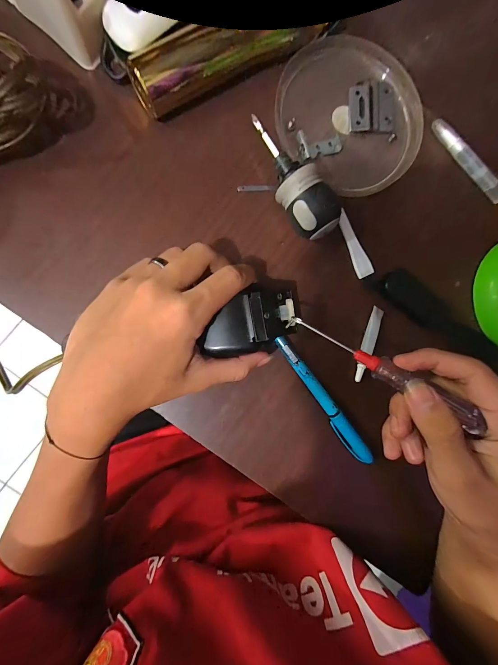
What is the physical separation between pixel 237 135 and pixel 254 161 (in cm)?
2.7

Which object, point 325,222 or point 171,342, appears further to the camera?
point 325,222

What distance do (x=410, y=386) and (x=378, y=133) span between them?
0.232m

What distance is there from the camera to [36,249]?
0.216 m

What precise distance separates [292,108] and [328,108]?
3.5 cm

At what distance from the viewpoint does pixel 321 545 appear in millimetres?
235

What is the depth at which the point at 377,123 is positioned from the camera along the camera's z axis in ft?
0.834

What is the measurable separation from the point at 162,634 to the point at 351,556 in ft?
0.474

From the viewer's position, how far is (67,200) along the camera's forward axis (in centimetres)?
22.1

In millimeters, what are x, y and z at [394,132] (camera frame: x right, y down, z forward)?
(132, -182, 254)

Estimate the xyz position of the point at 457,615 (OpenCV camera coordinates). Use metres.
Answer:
(0.172, 0.233, 0.231)

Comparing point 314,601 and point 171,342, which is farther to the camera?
point 314,601

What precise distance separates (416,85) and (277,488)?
1.231 ft

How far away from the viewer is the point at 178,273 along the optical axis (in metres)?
0.169

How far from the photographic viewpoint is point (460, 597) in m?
0.221

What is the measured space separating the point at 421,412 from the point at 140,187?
0.260 meters

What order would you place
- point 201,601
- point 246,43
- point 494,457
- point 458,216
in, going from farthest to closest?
point 458,216 > point 246,43 > point 201,601 > point 494,457

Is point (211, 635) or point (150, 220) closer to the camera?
point (211, 635)

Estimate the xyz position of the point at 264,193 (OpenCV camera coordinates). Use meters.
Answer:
(0.013, -0.120, 0.242)

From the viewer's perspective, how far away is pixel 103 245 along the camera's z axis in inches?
8.81

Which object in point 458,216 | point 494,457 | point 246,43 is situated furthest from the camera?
point 458,216

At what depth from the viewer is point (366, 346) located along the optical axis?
0.250 metres

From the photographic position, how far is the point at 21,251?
0.699ft
